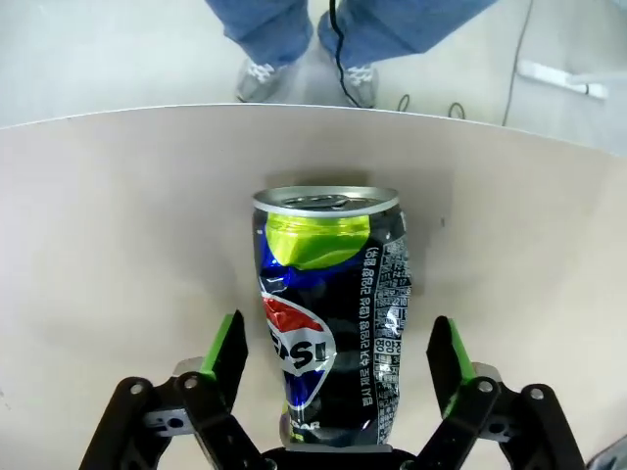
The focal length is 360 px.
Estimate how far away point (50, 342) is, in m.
0.152
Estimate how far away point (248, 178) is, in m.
0.139
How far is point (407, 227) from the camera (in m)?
0.150
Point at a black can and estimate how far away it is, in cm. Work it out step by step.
Pixel: (332, 324)
Endpoints: (266, 320), (407, 310)
Size in the image = sqrt((407 - 266)^2 + (320 - 310)^2) = 141 px
Physical size: about 4.7 cm
Distance from the camera = focal length * physical size / size in the image = 360 * 4.7 / 141 = 12.0 cm
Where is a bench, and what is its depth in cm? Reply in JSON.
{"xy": [128, 246], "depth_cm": 14.3}
